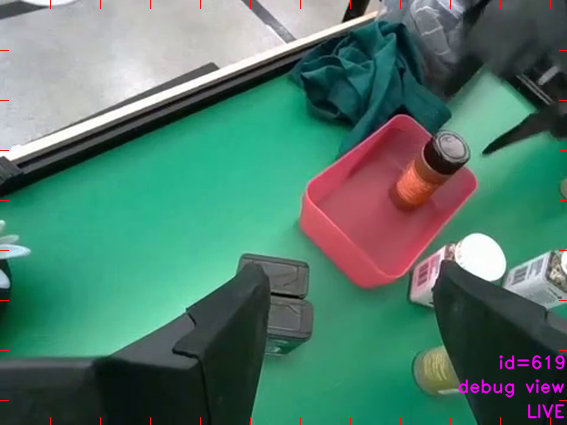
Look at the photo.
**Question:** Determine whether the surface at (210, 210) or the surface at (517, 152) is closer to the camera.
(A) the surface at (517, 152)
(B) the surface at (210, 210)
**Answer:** (B) the surface at (210, 210)

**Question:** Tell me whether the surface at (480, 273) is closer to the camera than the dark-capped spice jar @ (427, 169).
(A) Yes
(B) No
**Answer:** (A) Yes

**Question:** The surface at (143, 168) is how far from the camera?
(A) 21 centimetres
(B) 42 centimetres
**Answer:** (B) 42 centimetres

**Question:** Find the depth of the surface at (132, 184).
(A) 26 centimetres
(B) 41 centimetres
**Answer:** (B) 41 centimetres

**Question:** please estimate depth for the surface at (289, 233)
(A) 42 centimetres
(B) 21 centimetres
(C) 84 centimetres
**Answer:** (A) 42 centimetres

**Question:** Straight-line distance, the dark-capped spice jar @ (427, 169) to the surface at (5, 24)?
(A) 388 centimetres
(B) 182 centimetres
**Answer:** (B) 182 centimetres

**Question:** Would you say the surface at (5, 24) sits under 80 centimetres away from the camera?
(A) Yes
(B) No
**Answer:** (B) No

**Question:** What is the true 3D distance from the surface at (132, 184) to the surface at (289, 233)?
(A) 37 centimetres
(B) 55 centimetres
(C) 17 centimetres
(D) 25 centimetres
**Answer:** (C) 17 centimetres

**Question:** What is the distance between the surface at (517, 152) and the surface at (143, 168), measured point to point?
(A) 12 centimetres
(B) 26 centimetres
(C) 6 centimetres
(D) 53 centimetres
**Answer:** (D) 53 centimetres

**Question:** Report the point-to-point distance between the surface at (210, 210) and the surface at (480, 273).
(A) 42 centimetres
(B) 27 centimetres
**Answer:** (B) 27 centimetres

